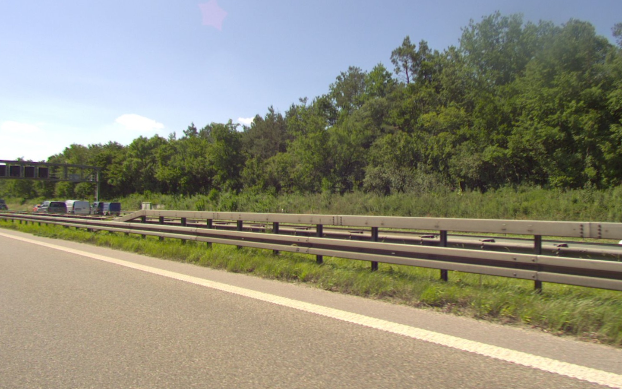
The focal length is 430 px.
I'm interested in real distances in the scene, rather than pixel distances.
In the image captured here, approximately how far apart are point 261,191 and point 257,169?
3642 millimetres

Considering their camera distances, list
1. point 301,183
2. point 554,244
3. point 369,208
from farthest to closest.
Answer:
point 301,183, point 369,208, point 554,244

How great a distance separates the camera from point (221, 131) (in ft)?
191

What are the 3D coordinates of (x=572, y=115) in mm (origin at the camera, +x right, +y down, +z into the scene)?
(18298, -5349, 29243)

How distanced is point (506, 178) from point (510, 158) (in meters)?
2.06

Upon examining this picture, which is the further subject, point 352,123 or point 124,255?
point 352,123

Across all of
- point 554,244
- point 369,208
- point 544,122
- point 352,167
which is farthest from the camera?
point 352,167

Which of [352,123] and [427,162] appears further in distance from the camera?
[352,123]

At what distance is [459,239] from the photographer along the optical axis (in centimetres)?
838

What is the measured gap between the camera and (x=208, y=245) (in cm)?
1091

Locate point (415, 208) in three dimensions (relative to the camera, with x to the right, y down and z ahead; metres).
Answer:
(8.04, 1.04, 32.67)

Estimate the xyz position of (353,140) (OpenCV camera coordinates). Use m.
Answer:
(4.34, -5.29, 43.21)

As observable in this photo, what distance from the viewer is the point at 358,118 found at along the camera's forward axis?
167 feet

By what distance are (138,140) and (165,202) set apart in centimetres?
1856

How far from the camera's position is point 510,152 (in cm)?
3133

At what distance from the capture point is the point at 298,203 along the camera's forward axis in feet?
143

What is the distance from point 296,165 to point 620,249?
43746 millimetres

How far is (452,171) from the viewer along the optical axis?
35.3 m

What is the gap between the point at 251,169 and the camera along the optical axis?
52993 mm

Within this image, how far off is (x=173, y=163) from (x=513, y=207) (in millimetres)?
48855

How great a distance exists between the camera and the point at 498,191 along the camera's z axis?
104 ft

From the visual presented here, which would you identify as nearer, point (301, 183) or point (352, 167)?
point (352, 167)

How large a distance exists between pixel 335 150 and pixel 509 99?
1688 centimetres
